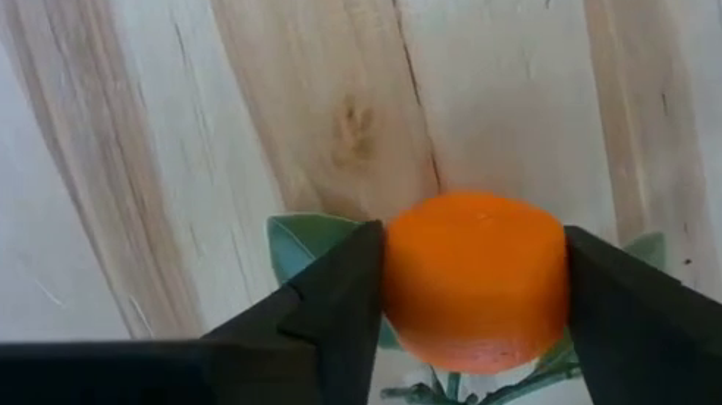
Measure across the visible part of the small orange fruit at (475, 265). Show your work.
Physical size: about 3.7 cm
Edges: (475, 192), (475, 373)
Size in pixels = 373 - 192 = 181 px
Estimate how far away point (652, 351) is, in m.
0.067
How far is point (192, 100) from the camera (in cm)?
10.7
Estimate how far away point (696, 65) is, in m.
0.127
